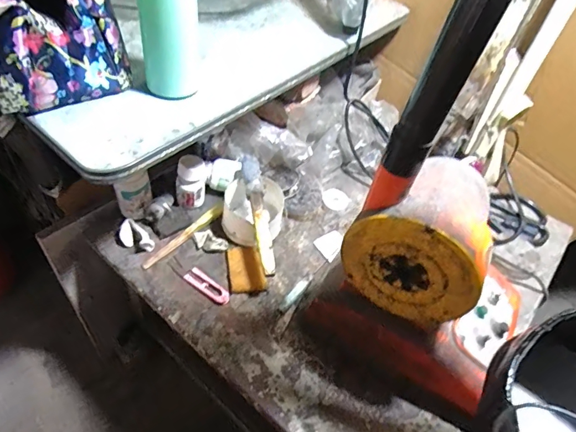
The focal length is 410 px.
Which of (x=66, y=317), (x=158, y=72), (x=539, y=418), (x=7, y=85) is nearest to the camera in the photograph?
(x=539, y=418)

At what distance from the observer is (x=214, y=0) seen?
66.1 cm

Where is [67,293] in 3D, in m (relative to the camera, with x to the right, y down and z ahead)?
(-0.358, 0.125, 0.639)

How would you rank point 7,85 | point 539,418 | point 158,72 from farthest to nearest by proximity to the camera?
point 158,72 → point 7,85 → point 539,418

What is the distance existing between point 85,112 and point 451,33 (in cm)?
41.2

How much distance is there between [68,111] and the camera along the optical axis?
1.542 ft

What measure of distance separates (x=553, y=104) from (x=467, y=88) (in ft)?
0.577

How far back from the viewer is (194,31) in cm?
52.3

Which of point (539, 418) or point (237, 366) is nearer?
point (539, 418)

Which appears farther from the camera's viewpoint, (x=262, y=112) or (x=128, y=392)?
(x=128, y=392)

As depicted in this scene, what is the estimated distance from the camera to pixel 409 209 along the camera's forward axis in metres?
0.378

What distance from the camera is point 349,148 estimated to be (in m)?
0.711

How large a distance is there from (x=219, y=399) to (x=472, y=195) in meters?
0.529

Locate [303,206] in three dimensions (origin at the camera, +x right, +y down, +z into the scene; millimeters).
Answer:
(24, -16, 656)

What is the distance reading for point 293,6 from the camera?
702mm

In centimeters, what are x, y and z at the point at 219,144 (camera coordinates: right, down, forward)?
(-11.0, -11.5, 64.9)

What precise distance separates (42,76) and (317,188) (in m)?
0.417

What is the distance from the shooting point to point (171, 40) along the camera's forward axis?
49.8cm

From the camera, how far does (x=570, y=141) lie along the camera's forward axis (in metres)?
0.734

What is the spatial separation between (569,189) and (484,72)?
29.0 cm

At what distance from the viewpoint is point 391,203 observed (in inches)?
15.18

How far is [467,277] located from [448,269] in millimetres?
16

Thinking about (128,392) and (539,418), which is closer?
(539,418)
